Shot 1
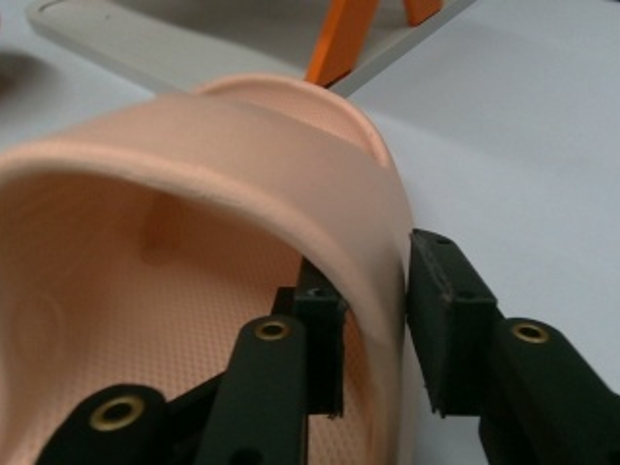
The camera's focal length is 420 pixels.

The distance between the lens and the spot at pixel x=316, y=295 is 0.075 meters.
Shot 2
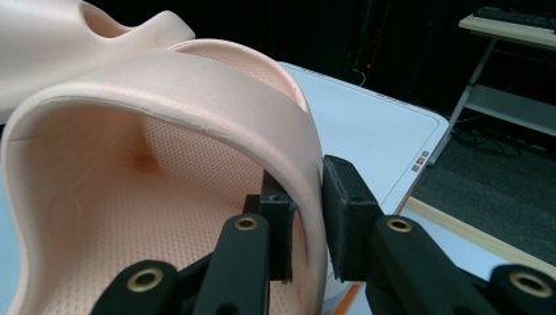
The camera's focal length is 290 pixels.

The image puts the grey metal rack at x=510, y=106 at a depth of 1.571 meters.
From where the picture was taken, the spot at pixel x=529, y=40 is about 1.169 meters away.
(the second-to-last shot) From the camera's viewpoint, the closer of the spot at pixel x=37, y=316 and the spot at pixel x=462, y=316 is the spot at pixel x=462, y=316.
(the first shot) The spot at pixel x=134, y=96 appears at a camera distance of 0.246 meters.
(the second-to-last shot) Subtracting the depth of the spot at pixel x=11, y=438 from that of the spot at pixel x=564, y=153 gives 0.098 meters.
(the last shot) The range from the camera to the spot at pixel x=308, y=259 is 0.085 meters.
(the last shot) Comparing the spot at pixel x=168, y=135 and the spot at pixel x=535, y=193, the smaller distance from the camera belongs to the spot at pixel x=168, y=135.
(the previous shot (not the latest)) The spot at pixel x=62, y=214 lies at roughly 0.113 meters from the camera.
